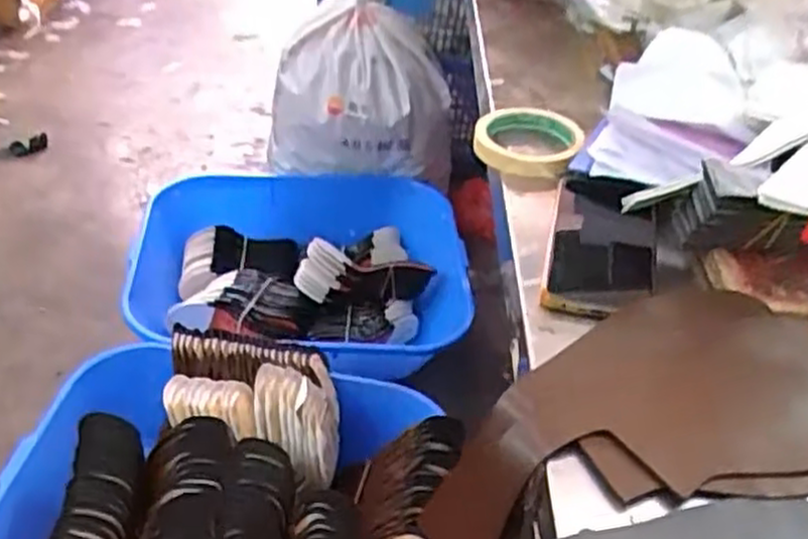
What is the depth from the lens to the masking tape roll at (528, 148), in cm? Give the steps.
Edges: (473, 131), (582, 146)
Real size parallel to the image plane ≈ 9.8 cm
Size in the image = sqrt((582 - 473)^2 + (146 - 131)^2) = 110 px
Focal length ≈ 780 px
Depth = focal length * real size / size in the image = 780 * 9.8 / 110 = 69.5 cm
